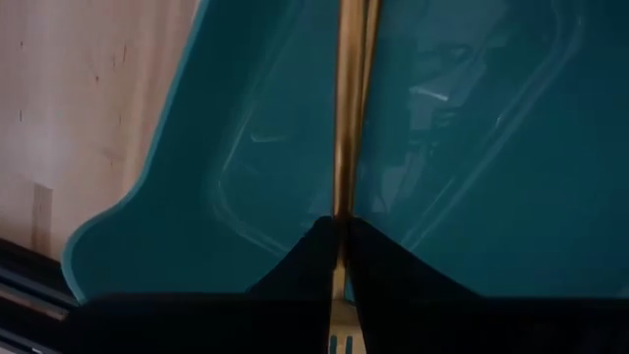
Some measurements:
* **distant one of the point at (176, 182), the point at (231, 184):** The point at (231, 184).
* **the point at (470, 87) depth estimate:** 13.7 cm.
* **camera range to the point at (139, 52):** 15.8 cm.
* **the point at (265, 85) distance from lens:** 15.1 cm.
